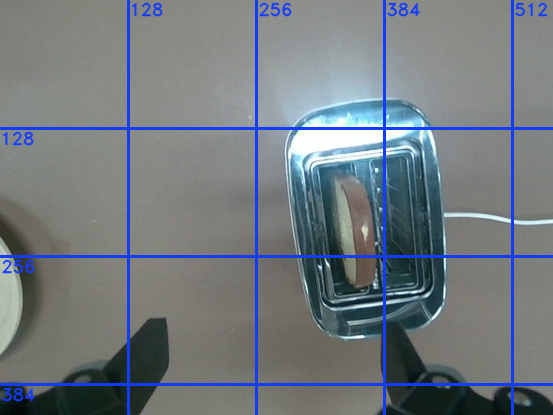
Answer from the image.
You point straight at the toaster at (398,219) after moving 129 millimetres to the right and 1 millimetre up.
